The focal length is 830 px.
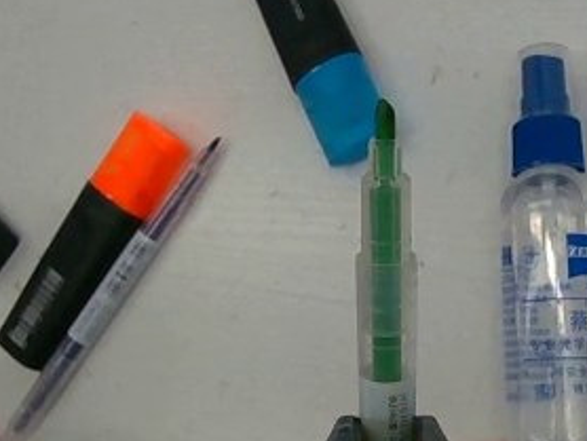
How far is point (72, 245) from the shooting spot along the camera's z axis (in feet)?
1.051

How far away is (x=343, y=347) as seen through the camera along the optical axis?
0.943ft

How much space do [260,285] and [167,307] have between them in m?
0.038

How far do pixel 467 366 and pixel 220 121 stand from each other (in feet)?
0.431

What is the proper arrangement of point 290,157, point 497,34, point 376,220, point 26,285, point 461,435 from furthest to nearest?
point 26,285, point 290,157, point 497,34, point 461,435, point 376,220

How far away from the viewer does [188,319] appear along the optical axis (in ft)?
1.024

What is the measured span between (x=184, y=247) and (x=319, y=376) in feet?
0.238

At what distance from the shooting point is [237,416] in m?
0.297

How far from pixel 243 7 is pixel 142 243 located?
9.8cm

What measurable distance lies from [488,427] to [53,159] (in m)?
0.202

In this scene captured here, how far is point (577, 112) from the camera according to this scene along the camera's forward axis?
0.274m

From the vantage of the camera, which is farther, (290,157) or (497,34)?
(290,157)

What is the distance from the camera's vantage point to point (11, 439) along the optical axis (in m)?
0.331

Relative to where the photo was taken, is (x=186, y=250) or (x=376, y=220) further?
(x=186, y=250)

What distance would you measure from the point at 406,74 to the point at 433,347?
0.319 ft

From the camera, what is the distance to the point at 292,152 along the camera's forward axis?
0.310m

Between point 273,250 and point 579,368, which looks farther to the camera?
point 273,250

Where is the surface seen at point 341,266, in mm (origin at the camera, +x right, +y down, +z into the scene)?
(17, 17, 294)

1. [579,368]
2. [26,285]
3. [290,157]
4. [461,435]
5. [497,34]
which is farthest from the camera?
[26,285]

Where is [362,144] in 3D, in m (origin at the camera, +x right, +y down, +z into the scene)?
(0.024, -0.026, 0.289)

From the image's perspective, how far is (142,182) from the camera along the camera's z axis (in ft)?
1.035

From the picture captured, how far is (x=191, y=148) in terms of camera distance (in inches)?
12.84

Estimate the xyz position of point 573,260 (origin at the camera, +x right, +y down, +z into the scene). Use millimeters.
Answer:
(82, 11, 238)
